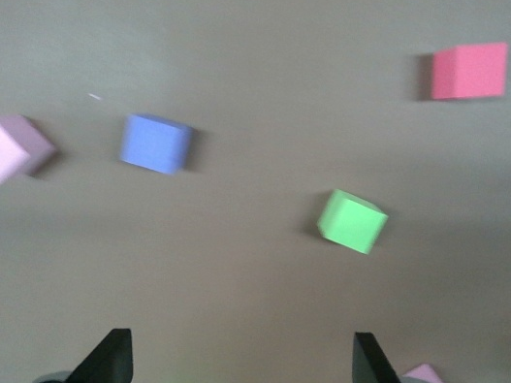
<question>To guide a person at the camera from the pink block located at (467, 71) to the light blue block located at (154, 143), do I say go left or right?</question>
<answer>left</answer>
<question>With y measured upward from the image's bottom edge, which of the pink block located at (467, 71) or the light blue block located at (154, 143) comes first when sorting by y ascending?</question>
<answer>the light blue block</answer>
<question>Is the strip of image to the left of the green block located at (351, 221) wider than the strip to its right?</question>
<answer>yes</answer>
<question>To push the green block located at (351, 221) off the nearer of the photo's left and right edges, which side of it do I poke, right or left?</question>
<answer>left</answer>
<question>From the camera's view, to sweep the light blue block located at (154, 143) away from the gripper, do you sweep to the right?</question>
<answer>no</answer>
